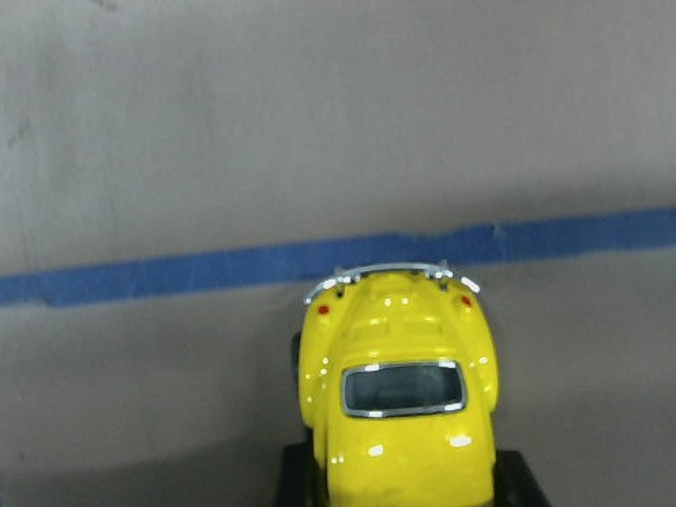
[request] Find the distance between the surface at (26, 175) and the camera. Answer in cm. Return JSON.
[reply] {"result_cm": 16.4}
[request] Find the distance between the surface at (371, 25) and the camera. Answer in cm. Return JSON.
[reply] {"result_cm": 15.5}
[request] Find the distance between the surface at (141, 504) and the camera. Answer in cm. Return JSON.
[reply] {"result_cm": 17.6}
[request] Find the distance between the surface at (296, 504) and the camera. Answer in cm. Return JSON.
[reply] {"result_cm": 11.8}
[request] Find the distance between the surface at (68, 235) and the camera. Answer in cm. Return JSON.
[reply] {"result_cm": 16.6}
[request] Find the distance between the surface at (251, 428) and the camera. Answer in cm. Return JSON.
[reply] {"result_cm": 17.1}
